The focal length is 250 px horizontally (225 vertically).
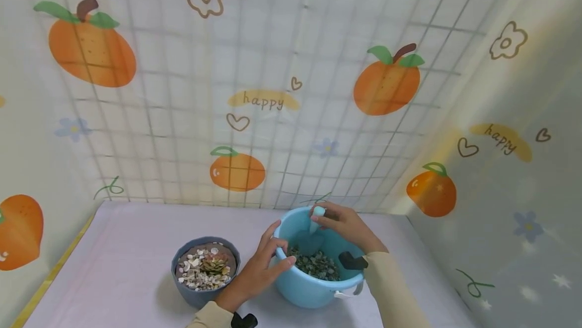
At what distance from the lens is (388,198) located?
2.812ft

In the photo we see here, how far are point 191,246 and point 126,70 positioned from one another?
43.3 cm

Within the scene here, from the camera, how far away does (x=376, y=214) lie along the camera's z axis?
0.92 metres

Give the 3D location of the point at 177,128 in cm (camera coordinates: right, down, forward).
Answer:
(-28.2, -9.8, 59.5)

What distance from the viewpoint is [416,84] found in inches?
22.41

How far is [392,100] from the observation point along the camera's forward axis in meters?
0.58

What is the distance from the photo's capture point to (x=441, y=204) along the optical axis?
0.75 m

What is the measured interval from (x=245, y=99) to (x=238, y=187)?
0.31 meters

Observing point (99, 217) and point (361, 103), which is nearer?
point (361, 103)

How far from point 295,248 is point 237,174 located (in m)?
0.28

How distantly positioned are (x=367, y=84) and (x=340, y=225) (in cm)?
34.0

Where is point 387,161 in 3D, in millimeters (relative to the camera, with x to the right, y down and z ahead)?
(273, -9, 721)

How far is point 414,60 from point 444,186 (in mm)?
417

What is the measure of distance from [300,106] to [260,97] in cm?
9.5

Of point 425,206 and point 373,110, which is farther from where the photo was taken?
point 425,206

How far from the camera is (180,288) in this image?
0.48 m

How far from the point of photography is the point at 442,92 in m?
0.59

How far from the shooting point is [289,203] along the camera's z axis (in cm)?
80.4

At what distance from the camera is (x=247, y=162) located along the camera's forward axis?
66.8cm

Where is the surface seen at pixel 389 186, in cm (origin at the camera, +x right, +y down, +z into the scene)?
(31.2, 7.9, 80.9)

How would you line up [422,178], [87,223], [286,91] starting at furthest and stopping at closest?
[422,178] → [87,223] → [286,91]

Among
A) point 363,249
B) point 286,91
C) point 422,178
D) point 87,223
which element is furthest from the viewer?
point 422,178

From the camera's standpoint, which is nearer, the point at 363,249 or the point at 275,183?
the point at 363,249
